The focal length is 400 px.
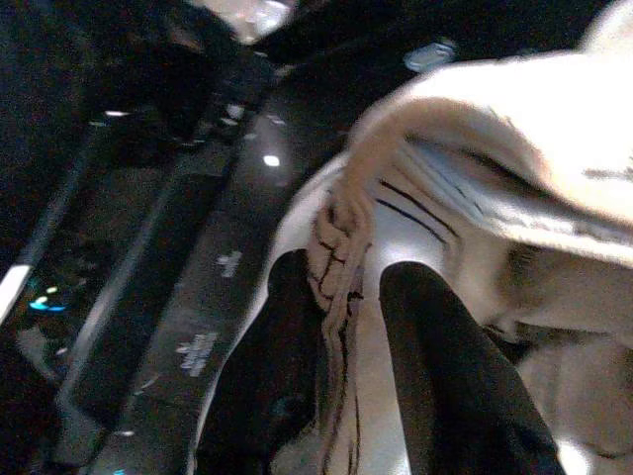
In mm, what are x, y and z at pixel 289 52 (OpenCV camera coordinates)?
(-28, -172, 370)

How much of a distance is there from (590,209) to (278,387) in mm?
59

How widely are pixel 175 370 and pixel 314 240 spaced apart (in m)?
0.297

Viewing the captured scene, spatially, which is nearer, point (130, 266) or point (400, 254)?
point (400, 254)

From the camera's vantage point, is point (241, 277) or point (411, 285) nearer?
point (411, 285)

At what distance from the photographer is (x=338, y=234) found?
0.270 ft

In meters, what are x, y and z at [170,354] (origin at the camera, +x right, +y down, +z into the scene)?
(-0.123, 0.096, 0.333)

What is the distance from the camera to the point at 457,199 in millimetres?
85

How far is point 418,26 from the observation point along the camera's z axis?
12.60 inches

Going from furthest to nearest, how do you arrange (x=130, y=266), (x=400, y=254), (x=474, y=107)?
(x=130, y=266)
(x=400, y=254)
(x=474, y=107)

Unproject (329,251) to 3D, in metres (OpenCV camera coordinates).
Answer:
(0.002, 0.003, 0.082)

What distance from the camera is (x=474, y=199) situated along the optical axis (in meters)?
0.081

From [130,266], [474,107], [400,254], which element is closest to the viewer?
[474,107]

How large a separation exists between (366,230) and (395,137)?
1.9 centimetres

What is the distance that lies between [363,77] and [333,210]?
1.031ft

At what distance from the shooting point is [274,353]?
65 mm

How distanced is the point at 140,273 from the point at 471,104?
313 mm

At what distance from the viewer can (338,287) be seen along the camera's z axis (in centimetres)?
8.2

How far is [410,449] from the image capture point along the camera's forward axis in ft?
0.217

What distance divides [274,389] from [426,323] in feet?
0.096

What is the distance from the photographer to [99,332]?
1.009 ft

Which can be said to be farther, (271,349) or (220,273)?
(220,273)

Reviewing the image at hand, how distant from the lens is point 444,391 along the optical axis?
62mm
